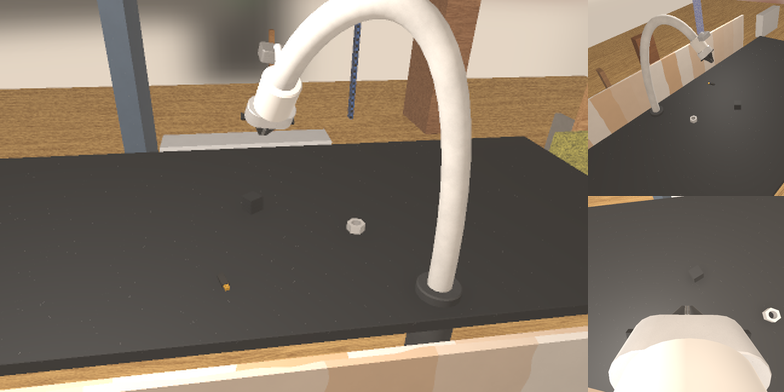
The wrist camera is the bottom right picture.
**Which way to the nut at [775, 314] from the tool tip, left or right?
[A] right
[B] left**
[A]

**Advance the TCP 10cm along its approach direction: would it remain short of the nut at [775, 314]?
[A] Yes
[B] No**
[A]

